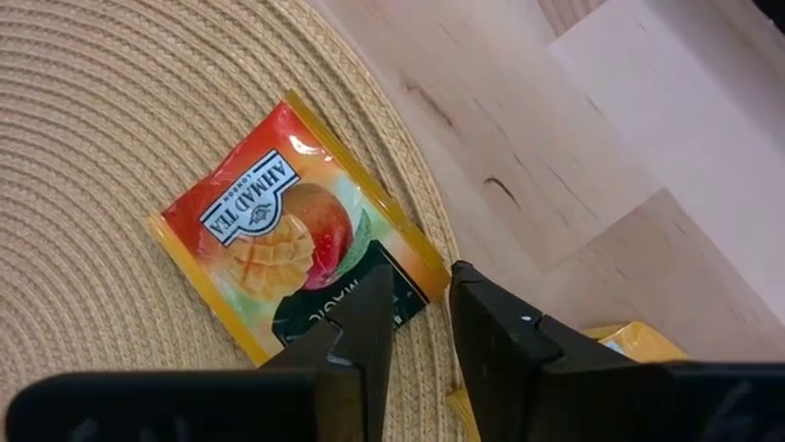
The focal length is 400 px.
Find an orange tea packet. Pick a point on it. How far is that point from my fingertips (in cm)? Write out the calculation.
Where the fingertips would meet: pixel (430, 289), depth ≈ 10.9 cm
Orange tea packet: pixel (285, 226), depth ≈ 12.5 cm
Forward = object depth - fingertip depth = 12.5 - 10.9 = 1.6 cm
Right of the fingertips ≈ -4.4 cm
Down from the fingertips ≈ -1.7 cm
Total distance = sqrt(forward^2 + right^2 + down^2) = sqrt(1.6^2 + (-4.4)^2 + (-1.7)^2) = 5.0 cm
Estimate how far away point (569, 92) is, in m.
0.125
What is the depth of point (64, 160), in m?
0.144
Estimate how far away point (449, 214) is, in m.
0.128
